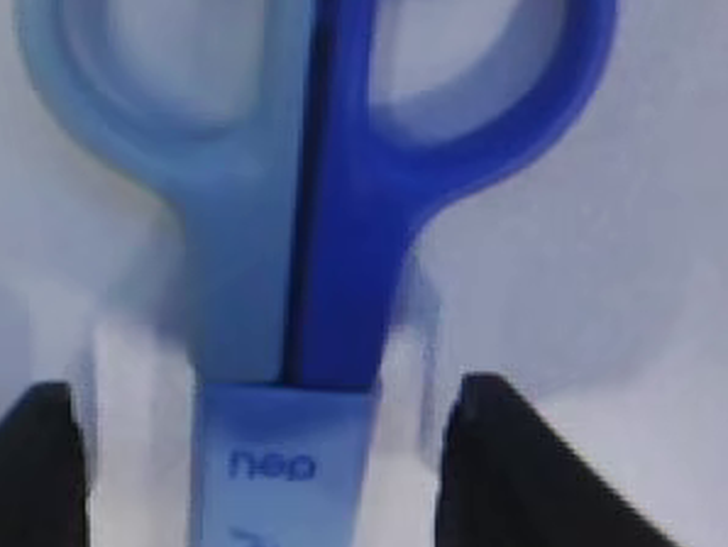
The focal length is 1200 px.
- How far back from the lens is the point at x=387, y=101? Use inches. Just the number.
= 4.4
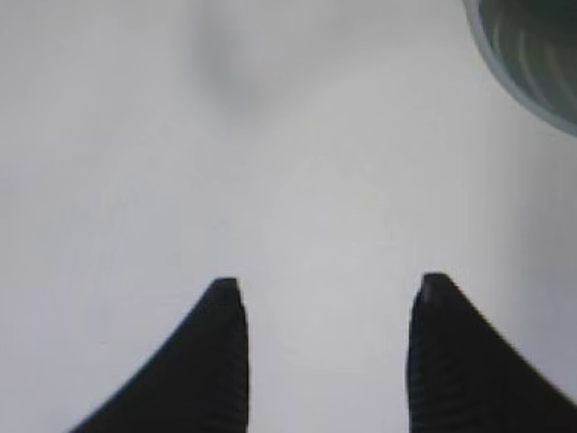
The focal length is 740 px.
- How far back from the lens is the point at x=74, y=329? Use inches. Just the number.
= 11.3
